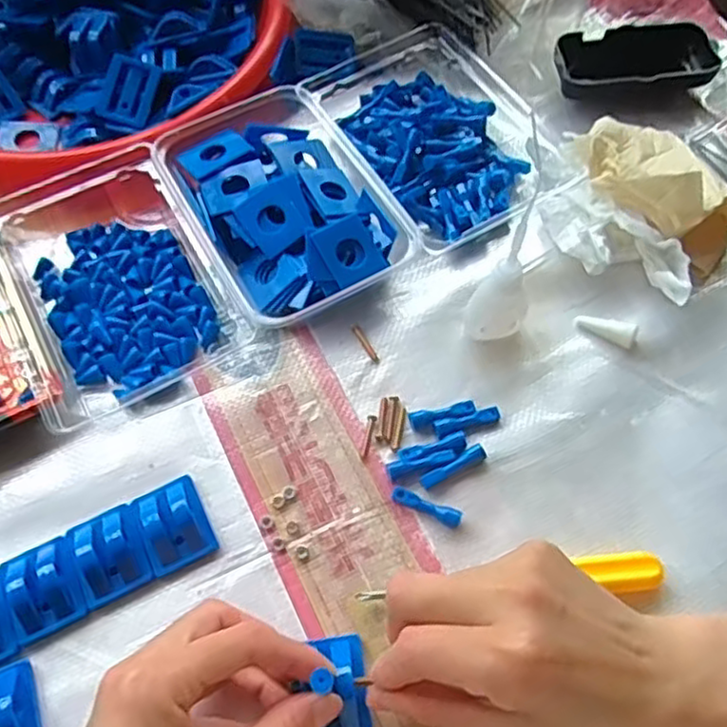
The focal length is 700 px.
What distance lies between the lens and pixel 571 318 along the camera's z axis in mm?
421

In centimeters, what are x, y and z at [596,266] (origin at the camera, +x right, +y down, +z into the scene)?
(13.9, -5.8, 41.4)

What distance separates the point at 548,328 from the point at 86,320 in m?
0.279

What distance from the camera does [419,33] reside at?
51.1cm

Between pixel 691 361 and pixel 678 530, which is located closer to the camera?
pixel 678 530

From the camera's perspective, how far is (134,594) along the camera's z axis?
352 millimetres

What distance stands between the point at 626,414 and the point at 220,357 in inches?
9.22

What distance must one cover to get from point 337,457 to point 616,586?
0.504 ft

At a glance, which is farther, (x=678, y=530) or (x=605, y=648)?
(x=678, y=530)

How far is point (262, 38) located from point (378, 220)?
7.19 inches

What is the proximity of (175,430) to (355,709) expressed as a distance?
0.175m

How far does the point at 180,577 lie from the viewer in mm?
355

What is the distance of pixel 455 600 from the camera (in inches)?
10.66

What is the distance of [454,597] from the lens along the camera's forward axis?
10.69 inches

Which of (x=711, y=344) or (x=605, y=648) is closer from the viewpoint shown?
(x=605, y=648)

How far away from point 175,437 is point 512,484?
0.615ft

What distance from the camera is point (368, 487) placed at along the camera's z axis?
372mm

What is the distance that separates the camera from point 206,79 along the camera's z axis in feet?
1.590

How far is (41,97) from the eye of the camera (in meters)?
0.513

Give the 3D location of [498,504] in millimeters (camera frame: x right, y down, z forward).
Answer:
(71, 74, 365)

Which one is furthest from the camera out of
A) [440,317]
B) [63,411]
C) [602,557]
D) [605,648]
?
[440,317]

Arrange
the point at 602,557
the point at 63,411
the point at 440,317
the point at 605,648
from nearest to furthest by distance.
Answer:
1. the point at 605,648
2. the point at 602,557
3. the point at 63,411
4. the point at 440,317

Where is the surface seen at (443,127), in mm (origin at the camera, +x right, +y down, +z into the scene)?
(54, -161, 474)
